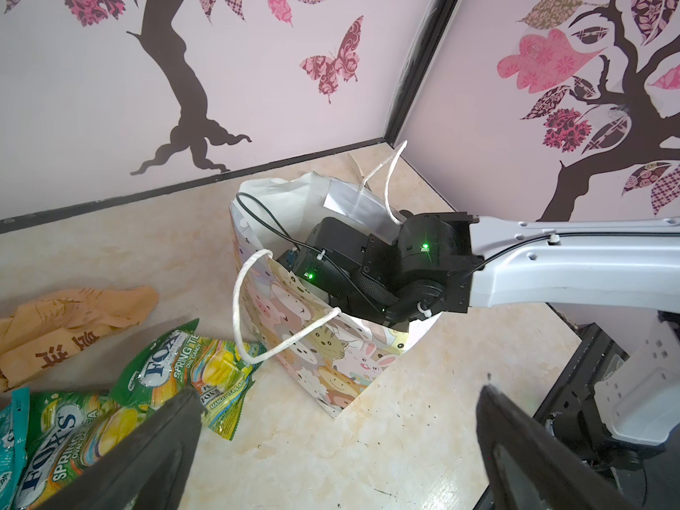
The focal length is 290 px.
(1) Need to know if pixel 44,408 is further from the camera than pixel 394,379.
Solution: no
(2) Is the green-and-yellow packet at 183,371 at a shallower depth than pixel 670,170?
Solution: yes
(3) Report the point-to-point distance between the green-and-yellow packet at 183,371 and the tan-orange packet at 42,326.
Solution: 17.1 cm
(4) What's the range from the camera to the tan-orange packet at 42,326?
Solution: 34.4 cm
(5) Work out how far pixel 670,151 is from the camera's viewpoint.
Solution: 50.1 cm
(6) dist pixel 44,408 to pixel 77,442?
Solution: 7.2 cm
